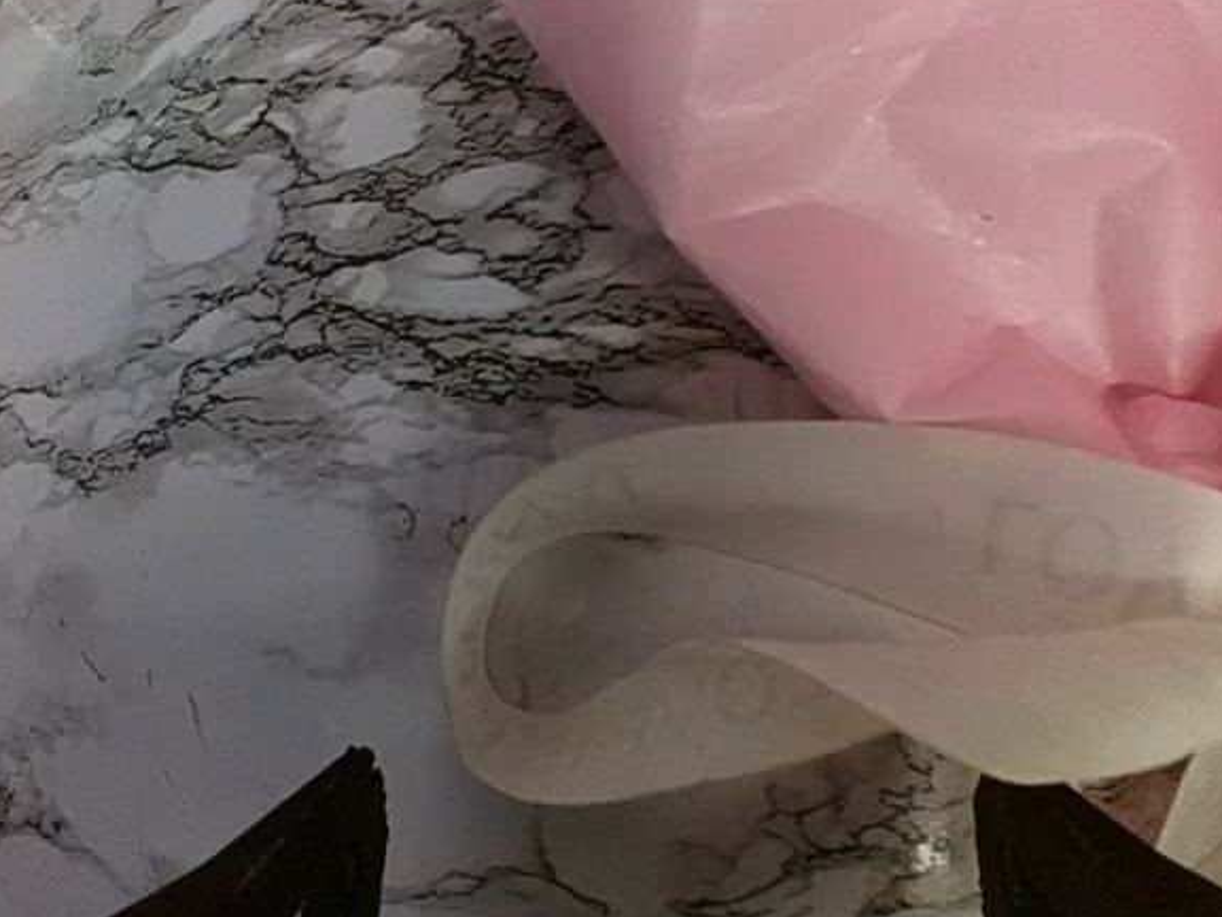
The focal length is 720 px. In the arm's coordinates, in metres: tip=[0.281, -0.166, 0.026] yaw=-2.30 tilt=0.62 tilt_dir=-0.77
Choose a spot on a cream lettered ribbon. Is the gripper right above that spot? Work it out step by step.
Cream lettered ribbon: pixel (1061, 616)
Spot straight below the gripper: (674, 766)
Error right in the image ~ 0.048 m
Error up in the image ~ 0.026 m
Image right, in the arm's axes = (cos(yaw), sin(yaw)) = (cos(-2.30), sin(-2.30)) = (-0.666, -0.746)
Image up, in the arm's axes = (-sin(yaw), cos(yaw)) = (0.746, -0.666)
Move = error right * image right + error up * image up = 0.048 * (-0.666, -0.746) + 0.026 * (0.746, -0.666) = (-0.013, -0.053) m
Target = tip + move = (0.281, -0.166) + (-0.013, -0.053) = (0.268, -0.219) m
Distance to move = sqrt((-0.013)**2 + (-0.053)**2) = 0.055 m
Lined up (within 0.02 m)? 0.055 >= 0.02, so no
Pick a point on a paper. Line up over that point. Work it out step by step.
Paper: pixel (1000, 158)
Spot straight below the gripper: (674, 766)
Error right in the image ~ 0.044 m
Error up in the image ~ 0.086 m
Image right, in the arm's axes = (cos(yaw), sin(yaw)) = (cos(-2.30), sin(-2.30)) = (-0.666, -0.746)
Image up, in the arm's axes = (-sin(yaw), cos(yaw)) = (0.746, -0.666)
Move = error right * image right + error up * image up = 0.044 * (-0.666, -0.746) + 0.086 * (0.746, -0.666) = (0.035, -0.090) m
Target = tip + move = (0.281, -0.166) + (0.035, -0.090) = (0.316, -0.256) m
Distance to move = sqrt(0.035**2 + (-0.090)**2) = 0.097 m
Already lined up (within 0.02 m)? 0.097 >= 0.02, so no
